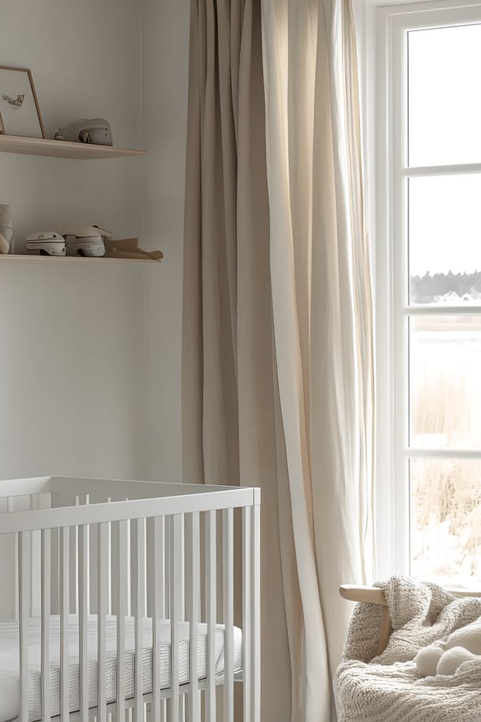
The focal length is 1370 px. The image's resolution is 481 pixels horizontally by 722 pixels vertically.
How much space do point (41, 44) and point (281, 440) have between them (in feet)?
4.27

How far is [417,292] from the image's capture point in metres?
3.88

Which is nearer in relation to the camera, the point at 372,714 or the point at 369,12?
the point at 372,714

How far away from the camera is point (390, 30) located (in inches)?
154

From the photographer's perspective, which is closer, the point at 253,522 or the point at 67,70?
the point at 253,522

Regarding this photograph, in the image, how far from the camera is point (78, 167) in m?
4.05

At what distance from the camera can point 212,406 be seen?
388cm

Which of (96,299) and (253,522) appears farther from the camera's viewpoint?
(96,299)

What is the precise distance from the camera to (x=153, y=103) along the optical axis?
4228mm

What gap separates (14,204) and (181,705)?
58.6 inches

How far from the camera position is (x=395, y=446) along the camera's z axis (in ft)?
12.7

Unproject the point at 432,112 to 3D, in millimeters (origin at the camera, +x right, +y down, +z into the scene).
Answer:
(538, -694, 3861)

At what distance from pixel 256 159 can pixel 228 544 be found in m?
1.23

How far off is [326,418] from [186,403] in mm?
468

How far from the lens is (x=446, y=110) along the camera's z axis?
151 inches

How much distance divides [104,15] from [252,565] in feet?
5.92

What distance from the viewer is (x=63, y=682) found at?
107 inches

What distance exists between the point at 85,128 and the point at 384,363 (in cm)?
106

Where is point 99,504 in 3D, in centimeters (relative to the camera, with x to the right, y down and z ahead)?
(-29, 29, 282)

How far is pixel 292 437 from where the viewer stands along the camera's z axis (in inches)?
145

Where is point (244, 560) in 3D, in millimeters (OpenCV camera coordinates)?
(9, 465, 3186)
